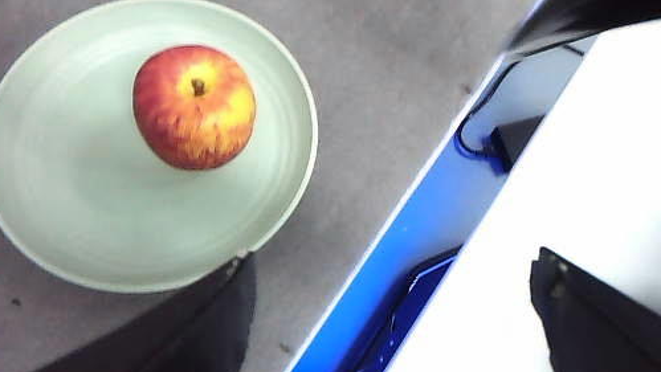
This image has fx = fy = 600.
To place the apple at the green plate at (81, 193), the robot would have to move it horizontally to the left in the image.
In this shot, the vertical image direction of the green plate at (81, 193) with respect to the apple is down.
